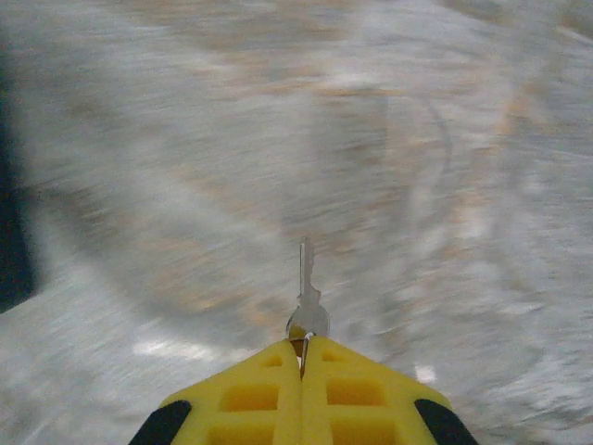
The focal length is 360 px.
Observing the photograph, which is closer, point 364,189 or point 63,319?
point 364,189

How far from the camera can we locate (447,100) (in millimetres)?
127

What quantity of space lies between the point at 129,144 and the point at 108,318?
8.3 cm

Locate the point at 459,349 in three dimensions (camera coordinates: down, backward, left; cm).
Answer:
(5.3, -15.1, -6.8)

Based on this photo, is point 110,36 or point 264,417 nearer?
point 264,417

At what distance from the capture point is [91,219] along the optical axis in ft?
0.515

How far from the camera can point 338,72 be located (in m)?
0.130

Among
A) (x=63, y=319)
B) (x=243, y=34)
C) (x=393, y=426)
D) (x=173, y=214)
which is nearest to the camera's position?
(x=393, y=426)

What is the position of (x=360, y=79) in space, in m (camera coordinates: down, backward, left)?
(-0.051, -0.129, -0.023)

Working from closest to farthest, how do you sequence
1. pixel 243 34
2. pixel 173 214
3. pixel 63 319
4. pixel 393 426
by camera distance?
pixel 393 426, pixel 243 34, pixel 173 214, pixel 63 319

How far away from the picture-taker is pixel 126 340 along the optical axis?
0.171 m

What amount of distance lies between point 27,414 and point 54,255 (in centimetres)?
9.7

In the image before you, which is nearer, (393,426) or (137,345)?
(393,426)

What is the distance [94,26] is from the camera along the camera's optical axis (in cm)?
13.6

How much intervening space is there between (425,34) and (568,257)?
0.098 meters

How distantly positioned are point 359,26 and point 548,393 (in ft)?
0.543

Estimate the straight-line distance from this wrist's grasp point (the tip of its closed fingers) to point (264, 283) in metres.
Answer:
0.064

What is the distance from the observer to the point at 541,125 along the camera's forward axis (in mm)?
126

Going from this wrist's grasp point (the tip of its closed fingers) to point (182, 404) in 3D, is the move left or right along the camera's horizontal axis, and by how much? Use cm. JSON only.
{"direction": "left", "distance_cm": 2.1}

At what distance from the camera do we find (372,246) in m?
0.144

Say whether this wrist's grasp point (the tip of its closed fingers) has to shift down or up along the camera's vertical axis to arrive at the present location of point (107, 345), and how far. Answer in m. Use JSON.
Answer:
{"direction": "down", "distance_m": 0.024}

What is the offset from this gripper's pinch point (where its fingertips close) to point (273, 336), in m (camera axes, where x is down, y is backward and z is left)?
(0.015, -0.067, 0.012)

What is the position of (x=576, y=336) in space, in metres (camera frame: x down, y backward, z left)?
(0.045, -0.143, -0.111)

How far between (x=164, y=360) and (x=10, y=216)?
3.71 inches

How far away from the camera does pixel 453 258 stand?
141mm

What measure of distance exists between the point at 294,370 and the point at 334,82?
0.327ft

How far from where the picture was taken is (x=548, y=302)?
141mm
